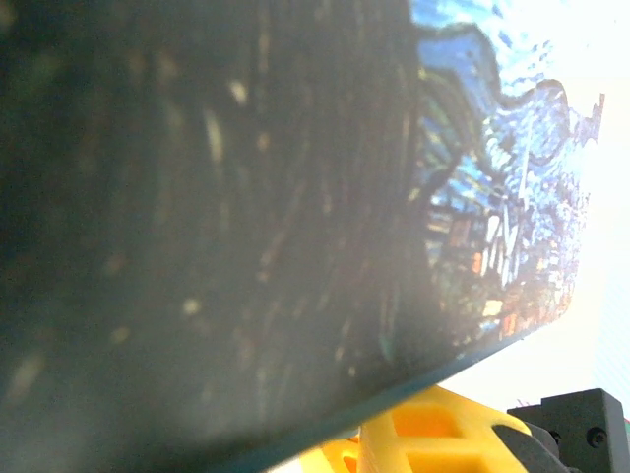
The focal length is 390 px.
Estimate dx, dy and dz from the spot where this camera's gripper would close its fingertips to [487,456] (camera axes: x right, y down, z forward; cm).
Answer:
(2.5, -0.4, -3.8)

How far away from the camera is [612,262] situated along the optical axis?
53.4 cm

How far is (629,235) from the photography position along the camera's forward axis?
0.531 metres

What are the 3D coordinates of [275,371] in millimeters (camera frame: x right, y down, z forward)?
(-4, 17, 49)

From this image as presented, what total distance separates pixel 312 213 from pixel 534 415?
0.148 metres

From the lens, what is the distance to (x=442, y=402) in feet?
0.228

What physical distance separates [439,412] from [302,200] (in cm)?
4.7

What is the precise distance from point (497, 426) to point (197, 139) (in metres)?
0.062

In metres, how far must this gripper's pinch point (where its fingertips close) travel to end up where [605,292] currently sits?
0.609

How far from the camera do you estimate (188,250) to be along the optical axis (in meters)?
0.040

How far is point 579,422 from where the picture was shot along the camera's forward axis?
13.1 cm

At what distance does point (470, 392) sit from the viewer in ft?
1.178

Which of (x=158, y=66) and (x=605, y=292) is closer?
(x=158, y=66)

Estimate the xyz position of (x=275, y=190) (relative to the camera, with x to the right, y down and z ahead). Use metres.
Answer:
(-0.004, -0.006, 0.046)

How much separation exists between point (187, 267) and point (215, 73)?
0.021 metres

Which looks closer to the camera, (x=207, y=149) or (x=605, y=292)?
(x=207, y=149)

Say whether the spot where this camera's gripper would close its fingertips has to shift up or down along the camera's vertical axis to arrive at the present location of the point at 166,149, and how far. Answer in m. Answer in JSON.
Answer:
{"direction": "up", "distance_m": 0.044}

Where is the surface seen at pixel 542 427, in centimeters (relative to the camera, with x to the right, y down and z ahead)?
(8.6, 7.0, 14.2)

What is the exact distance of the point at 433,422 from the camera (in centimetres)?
7.0

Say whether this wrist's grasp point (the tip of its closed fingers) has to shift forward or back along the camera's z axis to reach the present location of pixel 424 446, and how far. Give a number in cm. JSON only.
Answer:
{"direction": "back", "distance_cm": 3.5}

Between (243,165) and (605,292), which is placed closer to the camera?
(243,165)

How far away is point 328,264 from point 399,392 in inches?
1.16

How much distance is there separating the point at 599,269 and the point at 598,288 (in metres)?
0.027

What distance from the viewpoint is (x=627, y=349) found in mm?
518

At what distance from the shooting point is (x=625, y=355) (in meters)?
0.519
